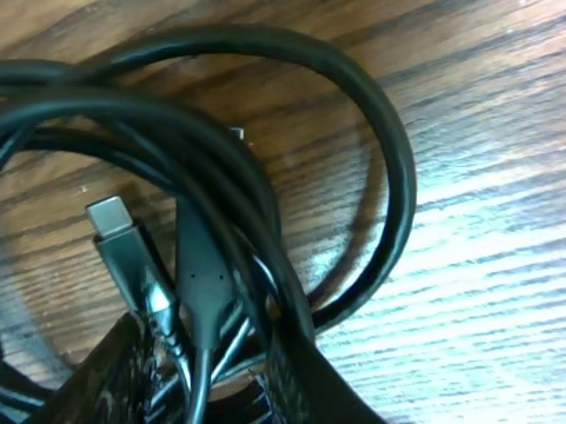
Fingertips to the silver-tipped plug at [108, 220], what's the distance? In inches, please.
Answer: I'd put it at 1.3 in.
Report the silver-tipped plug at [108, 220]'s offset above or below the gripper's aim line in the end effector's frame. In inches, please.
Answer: Go 0.9 in up.
